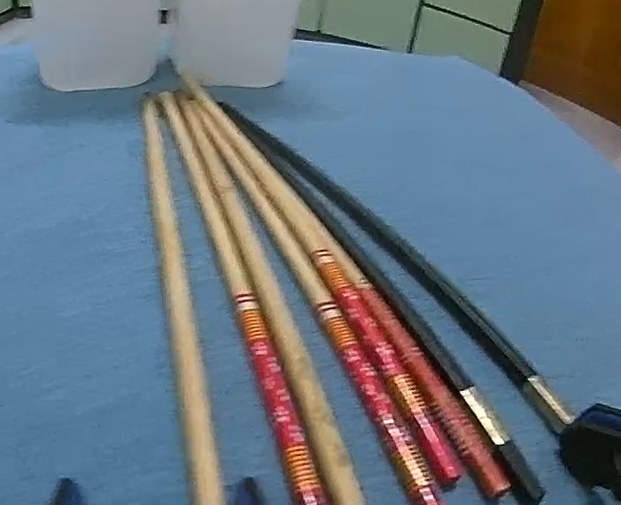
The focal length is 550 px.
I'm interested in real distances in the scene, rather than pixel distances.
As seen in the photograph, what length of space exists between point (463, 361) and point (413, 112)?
19.8 cm

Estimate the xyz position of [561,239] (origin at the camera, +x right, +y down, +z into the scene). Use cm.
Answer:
(12.8, -1.2, 25.6)

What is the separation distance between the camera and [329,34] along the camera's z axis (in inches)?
81.41

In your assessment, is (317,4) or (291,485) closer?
(291,485)

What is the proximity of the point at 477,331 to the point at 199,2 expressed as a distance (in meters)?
0.207

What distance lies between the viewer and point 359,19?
202.0cm

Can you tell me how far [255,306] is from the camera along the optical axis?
0.163 meters

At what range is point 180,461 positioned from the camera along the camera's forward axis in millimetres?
122

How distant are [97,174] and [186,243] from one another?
5.7 cm

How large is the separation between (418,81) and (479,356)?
0.860 ft

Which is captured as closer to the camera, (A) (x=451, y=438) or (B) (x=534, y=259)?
(A) (x=451, y=438)

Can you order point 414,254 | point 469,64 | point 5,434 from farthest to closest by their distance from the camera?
1. point 469,64
2. point 414,254
3. point 5,434

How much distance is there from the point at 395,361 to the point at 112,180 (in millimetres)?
129

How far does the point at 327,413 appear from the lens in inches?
5.45

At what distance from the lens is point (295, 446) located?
13.0 centimetres

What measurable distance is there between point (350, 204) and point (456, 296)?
57 mm

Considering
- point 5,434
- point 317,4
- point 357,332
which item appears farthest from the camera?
point 317,4

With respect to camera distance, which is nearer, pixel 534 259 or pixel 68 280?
pixel 68 280

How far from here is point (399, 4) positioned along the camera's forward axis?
195.9 centimetres

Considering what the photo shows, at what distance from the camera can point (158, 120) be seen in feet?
0.822

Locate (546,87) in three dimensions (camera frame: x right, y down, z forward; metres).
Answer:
(1.280, -0.903, 2.607)

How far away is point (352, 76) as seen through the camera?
355 millimetres

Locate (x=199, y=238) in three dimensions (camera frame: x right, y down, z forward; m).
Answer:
(-0.038, -0.005, 0.188)
